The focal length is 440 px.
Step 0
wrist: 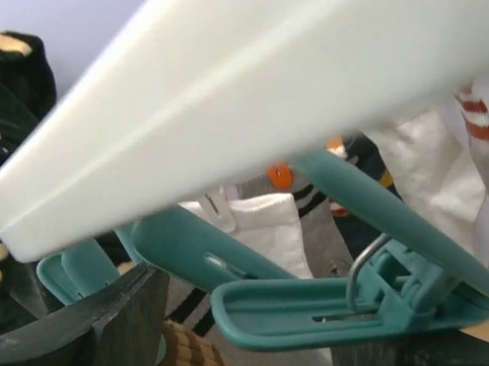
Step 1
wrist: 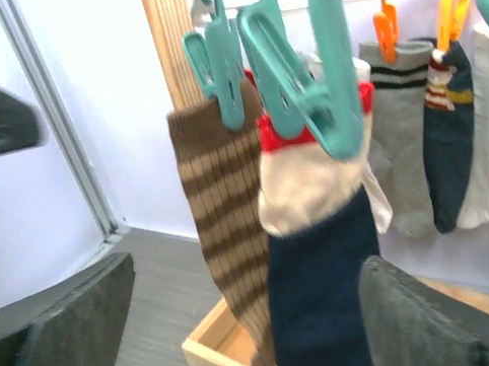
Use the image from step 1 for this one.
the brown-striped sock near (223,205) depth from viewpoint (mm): 254
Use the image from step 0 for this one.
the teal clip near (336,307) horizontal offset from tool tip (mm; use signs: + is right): 21
